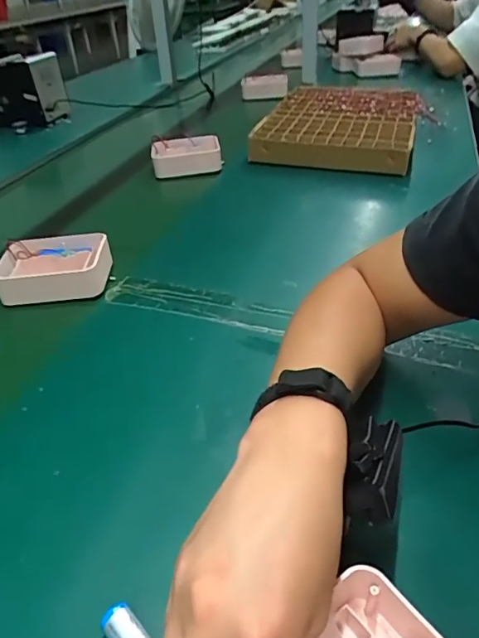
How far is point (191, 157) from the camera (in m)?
0.937
